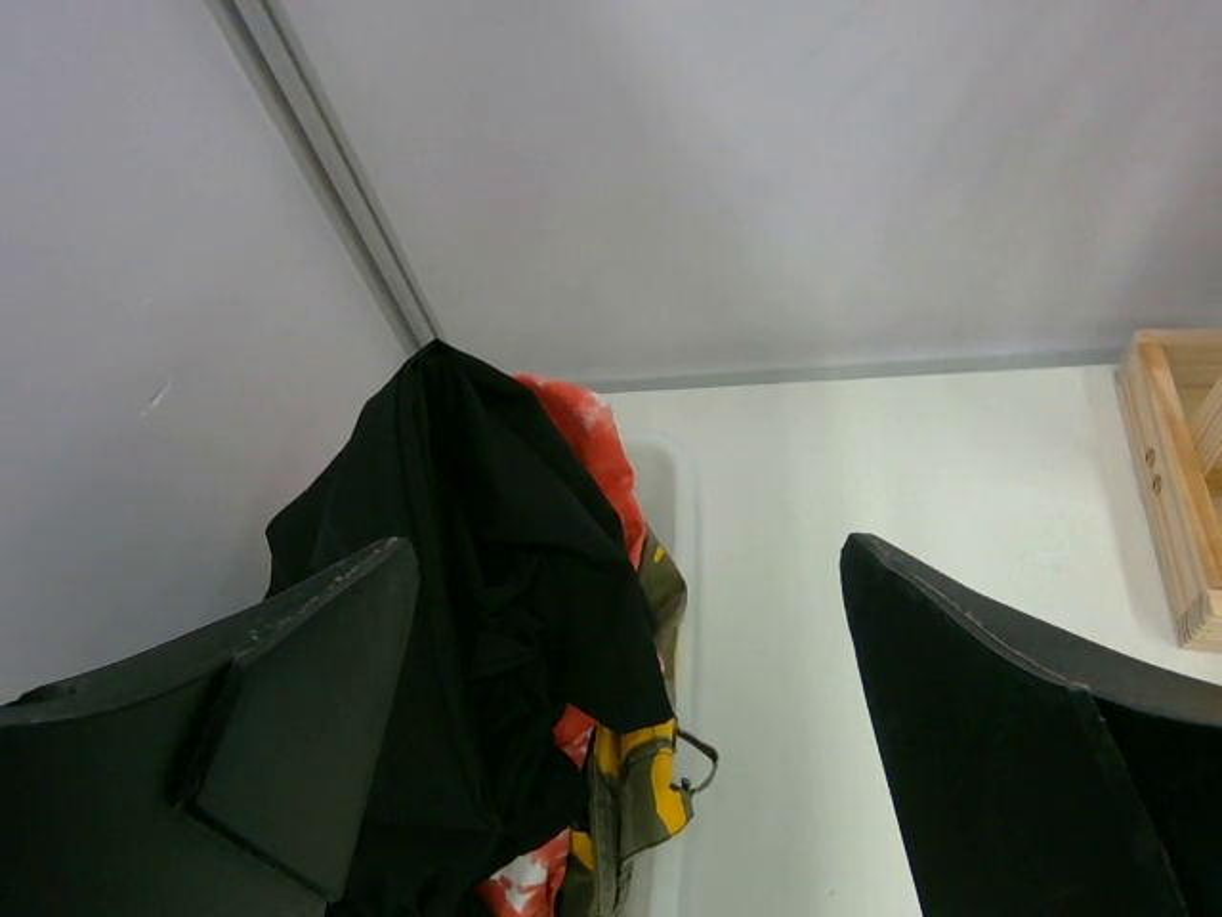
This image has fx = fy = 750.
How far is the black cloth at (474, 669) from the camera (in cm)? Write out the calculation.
Physical size ≈ 22.8 cm
Opposite edges: (416, 353), (510, 859)
Size in pixels = √((510 − 416)² + (859 − 353)²) = 515 px
Depth = focal length × physical size ÷ size in pixels = 750 × 22.8 ÷ 515 = 33.2 cm
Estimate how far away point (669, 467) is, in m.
0.63
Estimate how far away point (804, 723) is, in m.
0.48
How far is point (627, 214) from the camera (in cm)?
57.9
